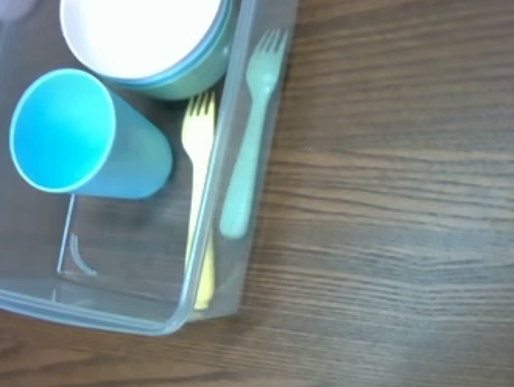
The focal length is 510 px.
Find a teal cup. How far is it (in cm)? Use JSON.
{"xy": [116, 156], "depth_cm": 30.7}
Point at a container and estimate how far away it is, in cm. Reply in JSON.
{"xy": [72, 259], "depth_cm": 39.9}
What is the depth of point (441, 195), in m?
0.34
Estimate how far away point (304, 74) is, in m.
0.37
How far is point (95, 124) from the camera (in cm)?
33.9
